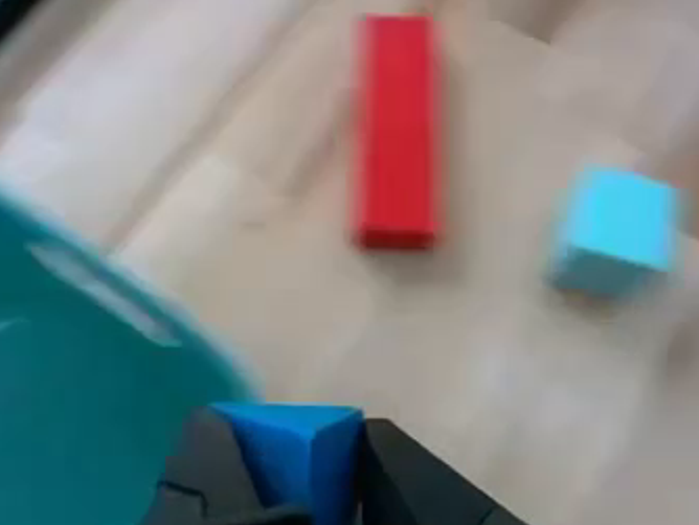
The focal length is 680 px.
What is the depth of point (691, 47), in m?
0.265
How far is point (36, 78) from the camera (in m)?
0.270
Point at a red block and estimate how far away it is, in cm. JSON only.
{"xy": [398, 82], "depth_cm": 24.7}
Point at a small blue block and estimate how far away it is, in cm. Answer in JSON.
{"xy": [622, 218], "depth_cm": 21.2}
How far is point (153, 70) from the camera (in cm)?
26.9
